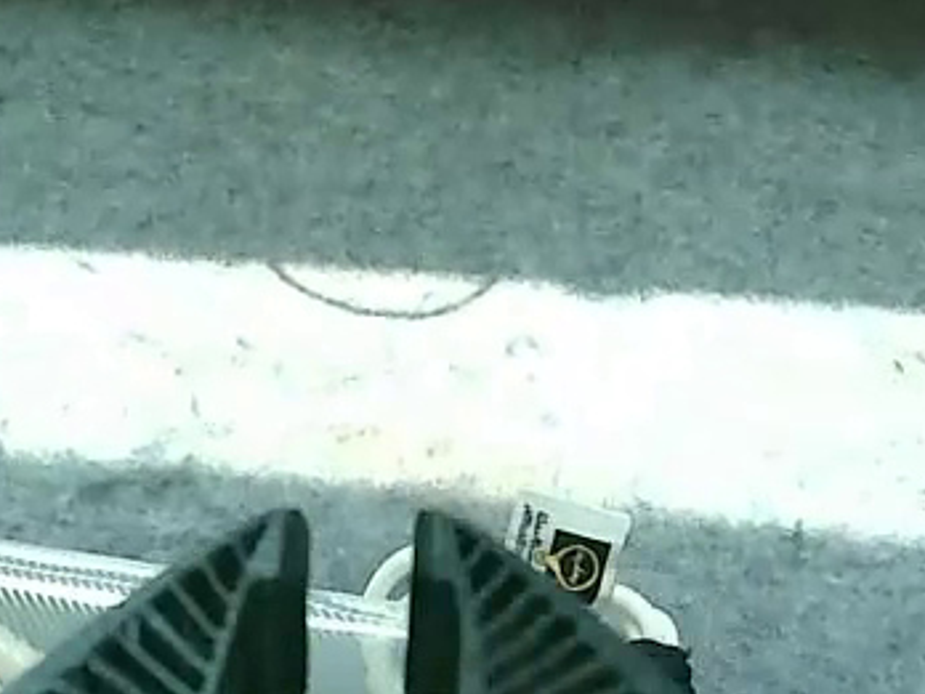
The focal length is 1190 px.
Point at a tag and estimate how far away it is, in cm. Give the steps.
Location: (572, 541)
Edge pixels: (509, 530), (614, 560)
Span in the image = sqrt((614 - 509)**2 + (560 - 530)**2) = 109 px
True span ~ 2.9 cm
Distance from the camera = focal length * true span / span in the image = 1190 * 2.9 / 109 = 31.7 cm
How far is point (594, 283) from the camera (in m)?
0.371
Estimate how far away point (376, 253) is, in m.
0.369
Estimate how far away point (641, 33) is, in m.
0.436
